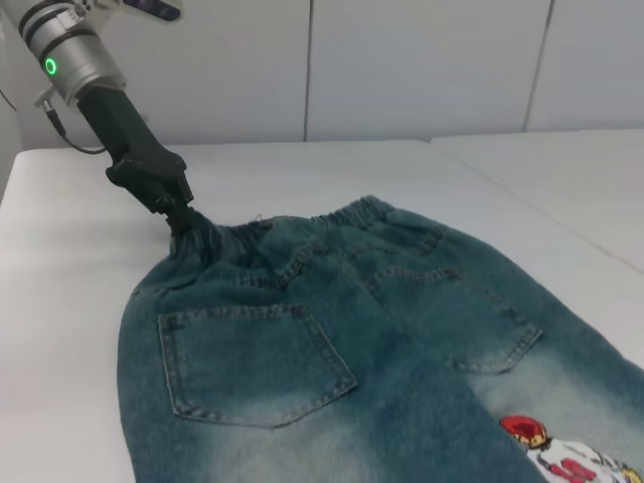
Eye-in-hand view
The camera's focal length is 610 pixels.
Along the viewing direction, how far away is the surface at x=73, y=352?
1: 85.4 centimetres 2: 43.9 centimetres
2: 43.9 centimetres
Camera distance of the surface at x=602, y=67?
1: 203.8 centimetres 2: 391.3 centimetres 3: 106.1 centimetres
3: 106.1 centimetres
Tell me the distance from the camera to the surface at x=603, y=276.
1: 92.0 centimetres 2: 59.4 centimetres
2: 59.4 centimetres
Distance between the surface at x=614, y=343 and the surface at x=247, y=467 please
1: 17.2 centimetres 2: 9.5 centimetres 3: 5.3 centimetres 4: 31.0 centimetres
4: 31.0 centimetres
From the camera, how far is the surface at x=339, y=380?
1: 27.1 centimetres 2: 65.8 centimetres 3: 17.4 centimetres 4: 42.2 centimetres
4: 42.2 centimetres
